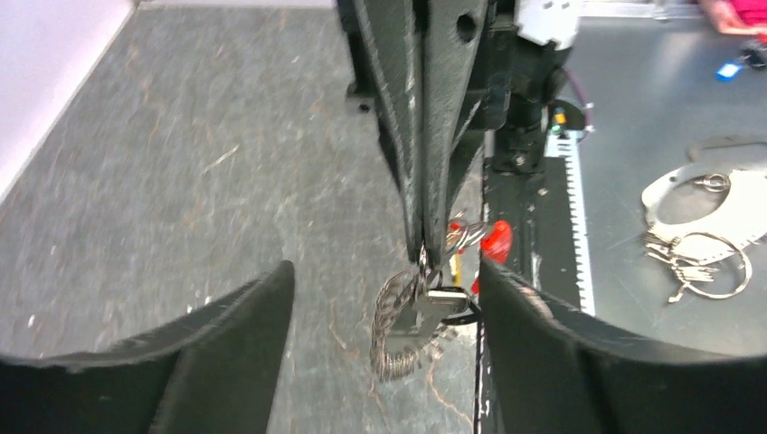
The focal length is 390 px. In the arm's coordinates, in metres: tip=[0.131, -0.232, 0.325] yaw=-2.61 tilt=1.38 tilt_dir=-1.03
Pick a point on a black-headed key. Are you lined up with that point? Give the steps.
Black-headed key: at (438, 306)
Going straight down, the gripper lands at: (415, 373)
Error right in the image ≈ 0.019 m
Error up in the image ≈ -0.013 m (measured in the arm's xy plane; from this camera angle, the point appears above the landing spot)
Image right, in the arm's axes = (cos(yaw), sin(yaw)) = (cos(-2.61), sin(-2.61)) = (-0.862, -0.507)
Image up, in the arm's axes = (-sin(yaw), cos(yaw)) = (0.507, -0.862)
Move = error right × image right + error up × image up = 0.019 × (-0.862, -0.507) + (-0.013) × (0.507, -0.862) = (-0.023, 0.002) m
New position = tip + move = (0.131, -0.232) + (-0.023, 0.002) = (0.108, -0.230) m
Distance to move = √((-0.023)² + 0.002²) = 0.023 m
Lined up (within 0.02 m)? 0.023 ≥ 0.02, so no
